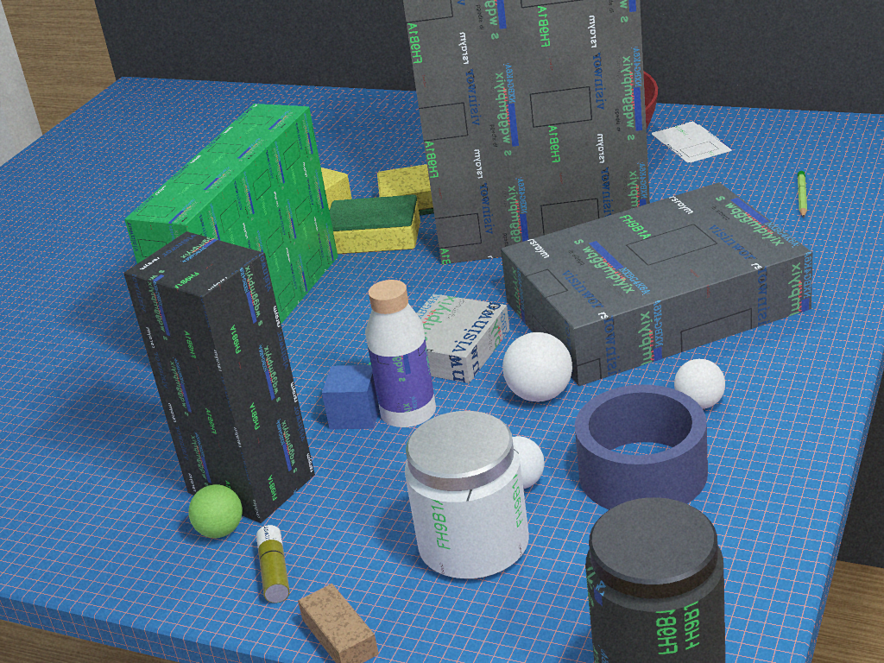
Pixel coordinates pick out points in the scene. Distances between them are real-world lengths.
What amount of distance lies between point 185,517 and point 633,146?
21.03 inches

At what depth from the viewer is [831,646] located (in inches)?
68.43

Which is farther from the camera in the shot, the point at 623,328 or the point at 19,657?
the point at 19,657

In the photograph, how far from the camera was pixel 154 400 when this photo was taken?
3.967ft

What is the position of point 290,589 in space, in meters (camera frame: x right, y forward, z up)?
(-0.108, 0.987, -0.184)

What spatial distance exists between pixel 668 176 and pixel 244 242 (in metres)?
0.474

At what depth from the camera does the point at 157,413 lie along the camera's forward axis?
46.93 inches

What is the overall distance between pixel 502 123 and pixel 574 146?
71 mm

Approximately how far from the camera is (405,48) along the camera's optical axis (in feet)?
5.510

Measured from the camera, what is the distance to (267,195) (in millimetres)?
1239

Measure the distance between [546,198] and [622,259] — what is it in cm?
14.0

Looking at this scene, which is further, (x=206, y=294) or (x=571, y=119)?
(x=571, y=119)

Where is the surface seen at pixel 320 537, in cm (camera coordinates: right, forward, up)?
(-9.0, 103.0, -15.4)

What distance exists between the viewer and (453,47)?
4.013 feet

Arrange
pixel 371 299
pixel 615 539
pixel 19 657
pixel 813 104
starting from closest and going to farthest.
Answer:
pixel 615 539, pixel 371 299, pixel 813 104, pixel 19 657

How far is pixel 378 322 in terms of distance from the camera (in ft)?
3.567

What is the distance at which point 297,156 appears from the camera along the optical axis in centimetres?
128.2
